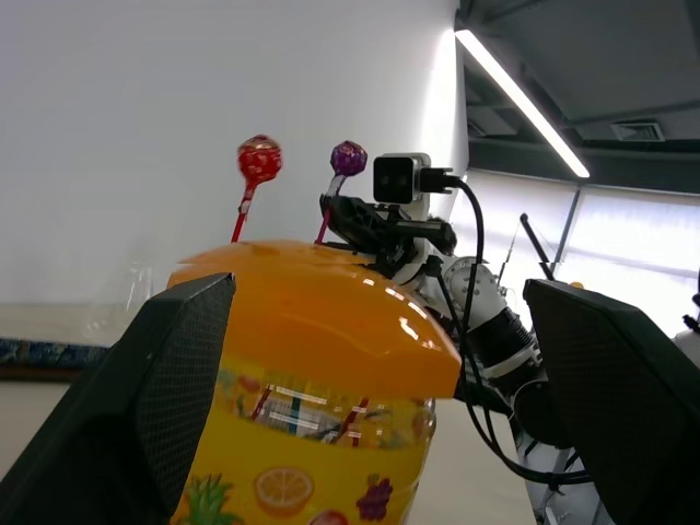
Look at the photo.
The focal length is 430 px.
Input: Let me know the depth of the spot at column 400, row 302. Give it in centimetres.
Output: 18 cm, roughly.
Input: I'd like to know the distance between the spot at column 419, row 177 and the spot at column 403, row 501. Give it in centimetres.
Output: That's roughly 27 cm.
Input: Along the viewing direction, how far away is the spot at column 383, row 290 in centimetres?
Output: About 18 cm.
Input: Find the distance between the spot at column 244, row 411 and the camera. Give it in centimetres.
Output: Roughly 15 cm from the viewpoint.
Input: the spot at column 419, row 177 vs the spot at column 343, row 508, which is further away
Output: The spot at column 419, row 177 lies farther out.
Input: Compute the norm of the vector from the spot at column 343, row 508 to the spot at column 400, row 302. Give it in centimetres.
Output: The distance is about 8 cm.
Input: How far does the camera sit from the spot at column 403, row 501 in centimetres?
Output: Close to 17 cm.
